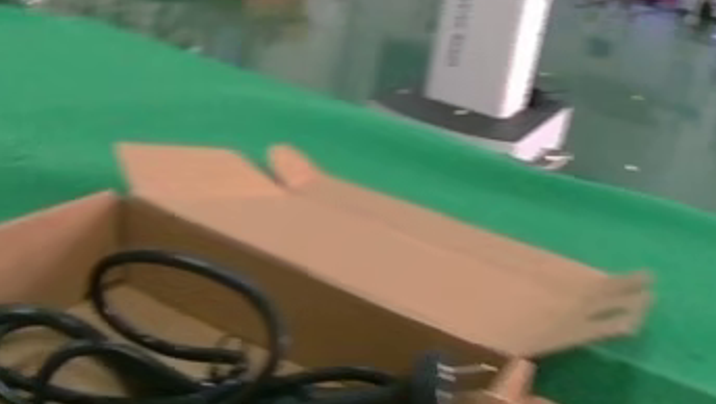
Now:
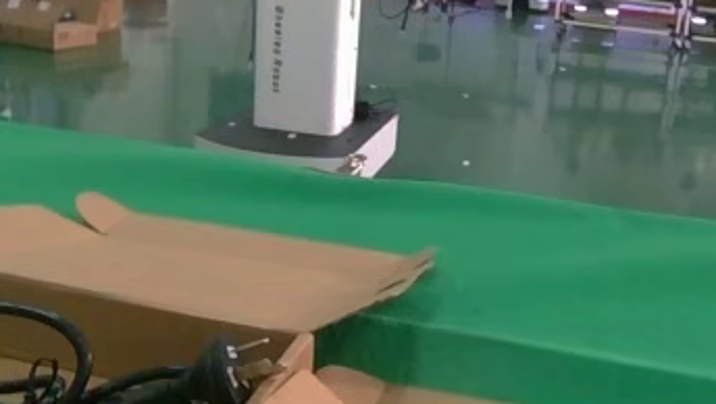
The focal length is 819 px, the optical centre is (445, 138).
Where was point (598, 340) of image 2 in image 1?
out of view
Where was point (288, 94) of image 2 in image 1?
[465, 70]
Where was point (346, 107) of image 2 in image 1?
[520, 91]
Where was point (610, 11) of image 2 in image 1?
out of view
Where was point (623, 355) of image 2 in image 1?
out of view
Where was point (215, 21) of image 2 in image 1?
out of view
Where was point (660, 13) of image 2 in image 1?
out of view
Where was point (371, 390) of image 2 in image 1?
out of view
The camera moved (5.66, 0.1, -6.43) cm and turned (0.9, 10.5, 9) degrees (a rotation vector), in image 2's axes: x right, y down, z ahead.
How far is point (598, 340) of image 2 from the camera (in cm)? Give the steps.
In image 1: out of view, so can't triangulate
Depth by eye ≈ 53.5 cm
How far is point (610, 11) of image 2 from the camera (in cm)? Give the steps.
In image 1: out of view, so can't triangulate
Depth by eye ≈ 625.7 cm
